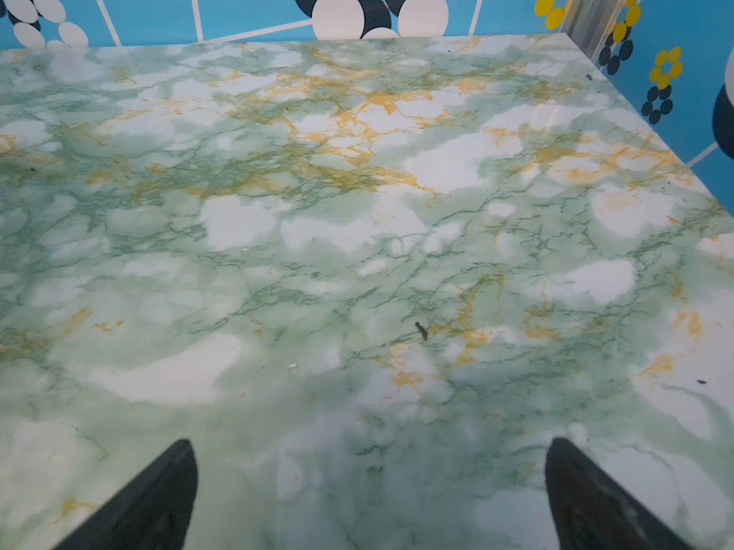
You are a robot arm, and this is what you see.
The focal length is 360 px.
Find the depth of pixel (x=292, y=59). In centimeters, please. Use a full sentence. In camera coordinates, pixel (x=292, y=59) has a depth of 31.4cm.
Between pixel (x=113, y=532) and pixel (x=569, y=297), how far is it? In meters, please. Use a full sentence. Between pixel (x=569, y=297) and pixel (x=113, y=532), the distance is 0.197m.
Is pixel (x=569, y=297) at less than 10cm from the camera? Nope.
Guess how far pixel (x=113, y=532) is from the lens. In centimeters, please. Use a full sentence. The depth of pixel (x=113, y=532) is 7.1cm.
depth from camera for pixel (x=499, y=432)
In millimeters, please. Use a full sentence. In this image, the depth of pixel (x=499, y=432) is roughly 152mm.
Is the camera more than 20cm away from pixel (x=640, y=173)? Yep.
